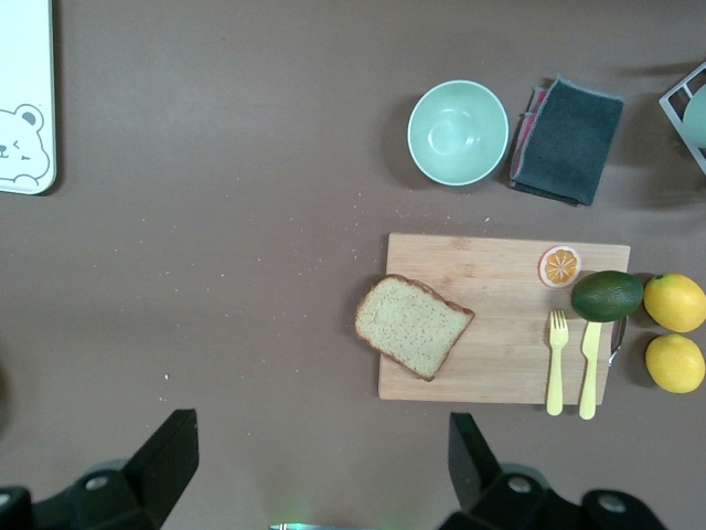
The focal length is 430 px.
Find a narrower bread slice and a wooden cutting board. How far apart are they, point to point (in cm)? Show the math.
Narrower bread slice: at (405, 319), depth ≈ 56.8 cm
Wooden cutting board: at (496, 363), depth ≈ 60.5 cm
Difference in the image plane ≈ 15.1 cm
Depth difference = 60.5 - 56.8 = 3.7 cm
Straight-line distance = sqrt(difference in the image plane^2 + depth difference^2) = sqrt(15.1^2 + 3.7^2) = 15.5 cm
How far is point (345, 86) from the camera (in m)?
0.539
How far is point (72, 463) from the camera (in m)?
0.639
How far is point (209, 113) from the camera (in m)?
0.542
